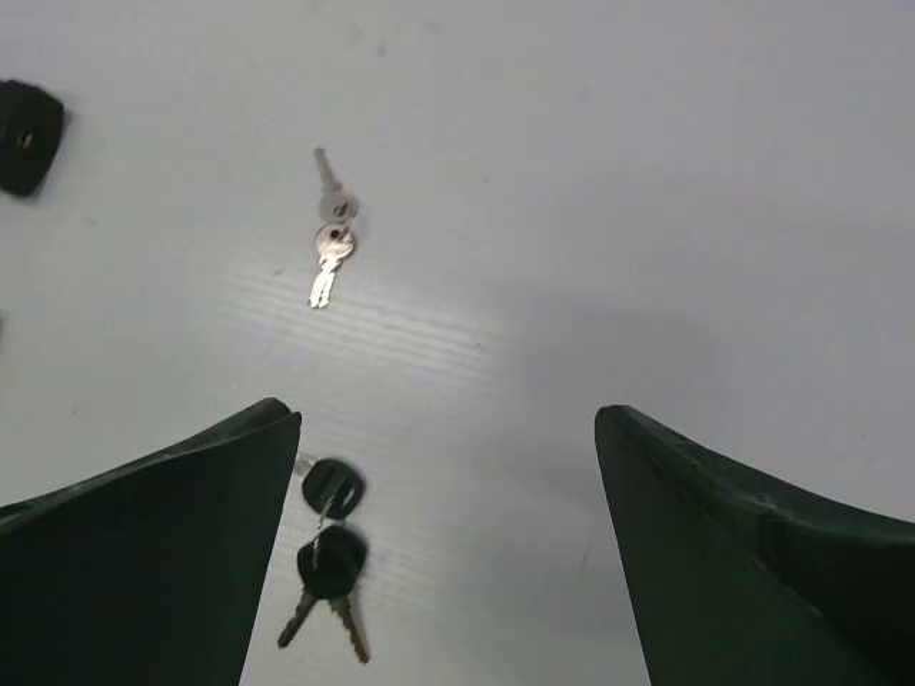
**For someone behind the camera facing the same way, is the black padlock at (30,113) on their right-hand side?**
no

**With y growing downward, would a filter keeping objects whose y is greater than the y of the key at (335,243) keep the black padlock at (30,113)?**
no

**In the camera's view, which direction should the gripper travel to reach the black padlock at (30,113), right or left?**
left

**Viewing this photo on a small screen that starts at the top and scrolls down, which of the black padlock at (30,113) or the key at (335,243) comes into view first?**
the black padlock

